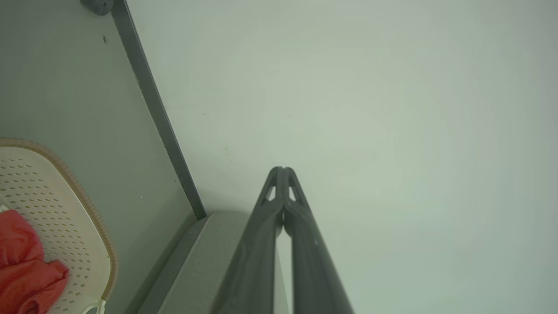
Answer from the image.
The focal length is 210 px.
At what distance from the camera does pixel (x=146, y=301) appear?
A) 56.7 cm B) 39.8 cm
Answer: A
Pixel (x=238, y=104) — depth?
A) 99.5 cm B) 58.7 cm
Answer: B
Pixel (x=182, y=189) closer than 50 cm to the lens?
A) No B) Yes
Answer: A
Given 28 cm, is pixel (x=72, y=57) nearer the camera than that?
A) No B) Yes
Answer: A
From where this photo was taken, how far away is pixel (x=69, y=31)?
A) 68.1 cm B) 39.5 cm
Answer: B
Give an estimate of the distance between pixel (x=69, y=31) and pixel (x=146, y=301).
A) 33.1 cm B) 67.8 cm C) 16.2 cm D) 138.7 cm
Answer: B
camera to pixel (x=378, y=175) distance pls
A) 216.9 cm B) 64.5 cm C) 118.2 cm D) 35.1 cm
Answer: B
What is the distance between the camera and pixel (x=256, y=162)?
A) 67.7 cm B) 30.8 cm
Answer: A
